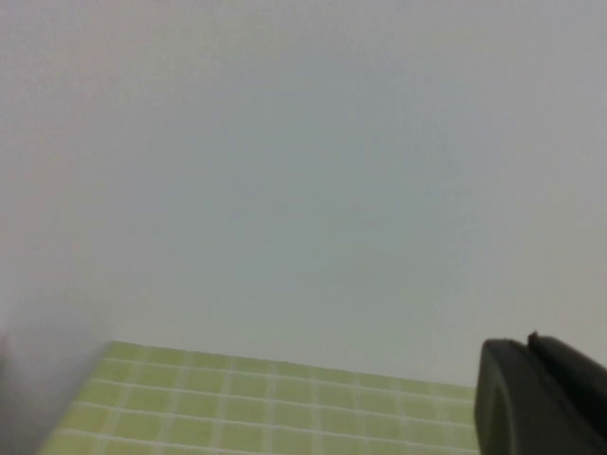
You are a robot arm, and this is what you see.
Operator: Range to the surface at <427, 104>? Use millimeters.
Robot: It's roughly 548 mm from the lens.
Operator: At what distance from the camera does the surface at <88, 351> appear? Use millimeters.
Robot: I'd say 647 mm.
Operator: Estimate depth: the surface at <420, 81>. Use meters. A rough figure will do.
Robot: Its depth is about 0.54 m.
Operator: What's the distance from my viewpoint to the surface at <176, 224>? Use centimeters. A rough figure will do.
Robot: Approximately 59 cm.
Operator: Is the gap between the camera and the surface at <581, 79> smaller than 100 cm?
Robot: Yes.
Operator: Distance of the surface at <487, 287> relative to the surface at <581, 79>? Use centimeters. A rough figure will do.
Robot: I'd say 23 cm.
